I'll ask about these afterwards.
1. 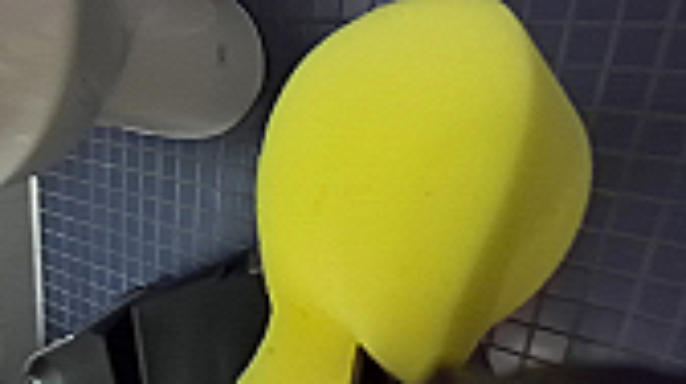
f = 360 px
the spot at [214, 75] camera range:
18.8 inches
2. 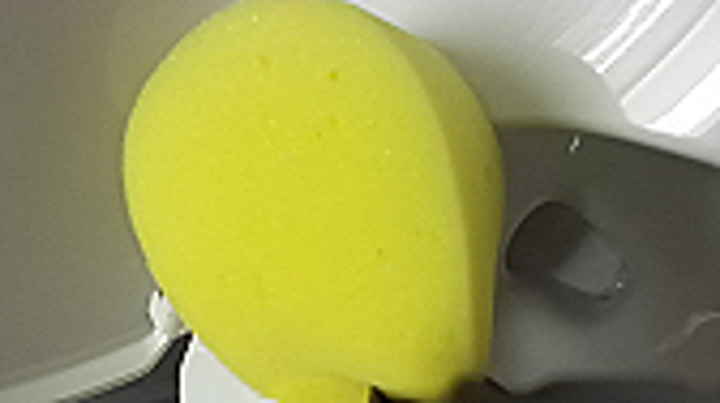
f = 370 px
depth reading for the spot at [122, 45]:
6.9 inches
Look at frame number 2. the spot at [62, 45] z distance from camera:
6.6 inches
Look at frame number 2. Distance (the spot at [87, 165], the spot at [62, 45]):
2.3 inches
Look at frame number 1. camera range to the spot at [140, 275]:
31.4 inches
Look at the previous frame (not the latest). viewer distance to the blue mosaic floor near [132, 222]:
30.7 inches
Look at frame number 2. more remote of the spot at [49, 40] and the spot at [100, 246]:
the spot at [100, 246]
